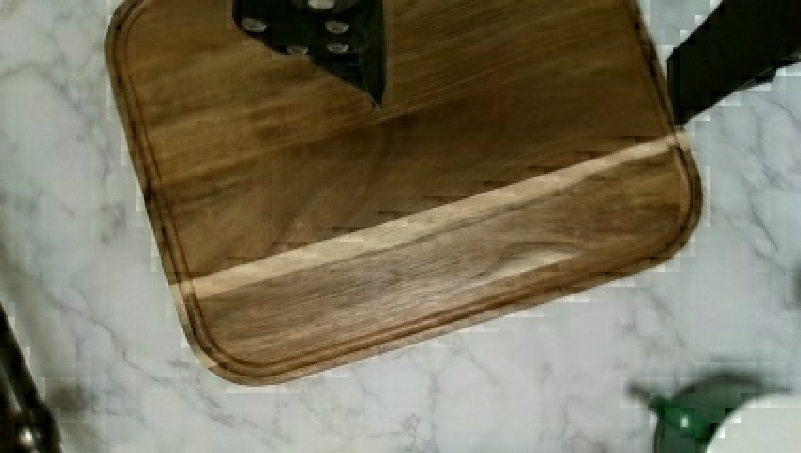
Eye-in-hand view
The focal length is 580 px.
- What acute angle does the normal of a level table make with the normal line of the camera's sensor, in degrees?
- about 4 deg
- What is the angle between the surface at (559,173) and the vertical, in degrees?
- about 90 deg
